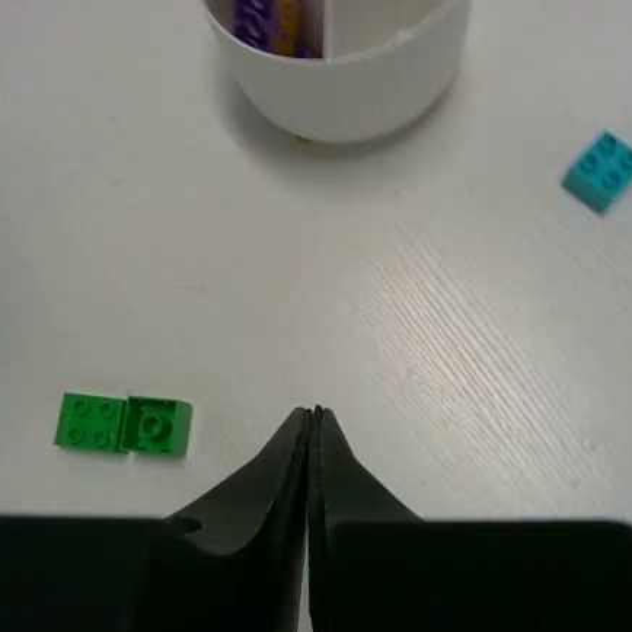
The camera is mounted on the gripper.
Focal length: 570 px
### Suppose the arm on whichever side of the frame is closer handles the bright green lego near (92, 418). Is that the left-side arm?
yes

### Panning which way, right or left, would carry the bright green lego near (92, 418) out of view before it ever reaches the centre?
right

